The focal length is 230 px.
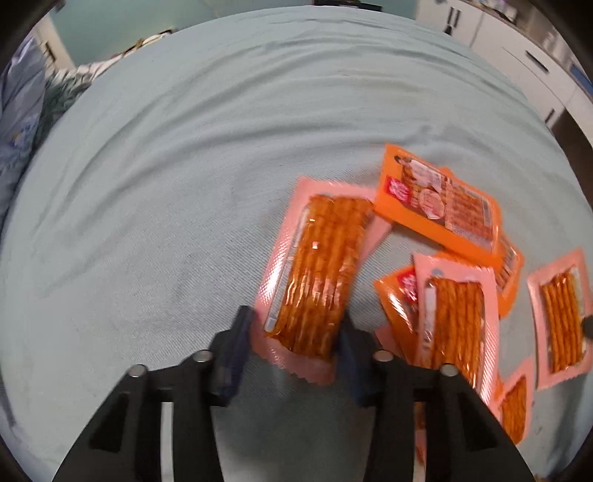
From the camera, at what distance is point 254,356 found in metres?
0.11

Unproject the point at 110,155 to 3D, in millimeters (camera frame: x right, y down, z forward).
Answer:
(-189, -100, 164)

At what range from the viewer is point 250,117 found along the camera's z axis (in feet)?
0.53

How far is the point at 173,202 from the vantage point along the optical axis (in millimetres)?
138

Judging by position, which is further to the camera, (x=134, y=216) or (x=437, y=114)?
(x=437, y=114)

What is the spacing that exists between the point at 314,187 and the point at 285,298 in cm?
6.9

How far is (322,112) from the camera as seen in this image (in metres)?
0.16

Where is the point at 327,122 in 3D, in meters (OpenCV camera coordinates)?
(0.026, -0.102, 0.158)

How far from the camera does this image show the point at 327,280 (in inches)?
4.25

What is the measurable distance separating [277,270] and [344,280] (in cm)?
3.5

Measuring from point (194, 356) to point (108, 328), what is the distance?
3.78 inches

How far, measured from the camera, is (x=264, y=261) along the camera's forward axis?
123 mm

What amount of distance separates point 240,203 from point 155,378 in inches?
4.19

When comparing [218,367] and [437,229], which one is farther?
[437,229]

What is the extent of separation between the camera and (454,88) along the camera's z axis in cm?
19.0

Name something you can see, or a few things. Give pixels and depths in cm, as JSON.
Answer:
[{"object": "printed orange packet", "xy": [437, 208], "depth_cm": 12.5}, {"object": "pale blue bed sheet", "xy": [166, 185], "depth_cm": 14.3}]

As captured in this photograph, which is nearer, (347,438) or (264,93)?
(347,438)

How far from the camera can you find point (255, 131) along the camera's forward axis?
15.6cm
